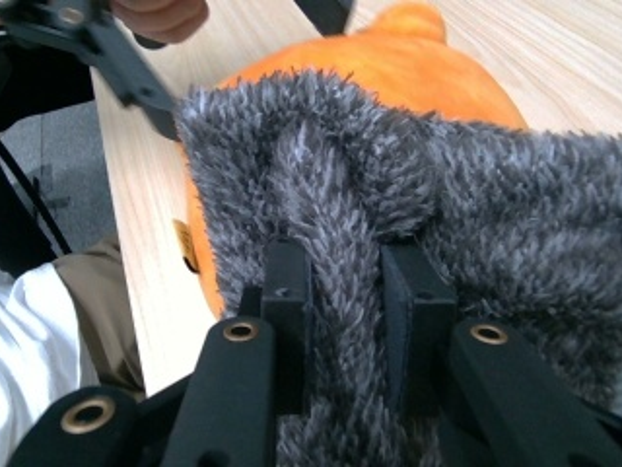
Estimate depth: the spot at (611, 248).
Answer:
0.078 meters.
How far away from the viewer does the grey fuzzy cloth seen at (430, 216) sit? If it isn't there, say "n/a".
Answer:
0.083 meters.
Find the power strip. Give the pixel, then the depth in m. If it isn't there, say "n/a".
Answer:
n/a
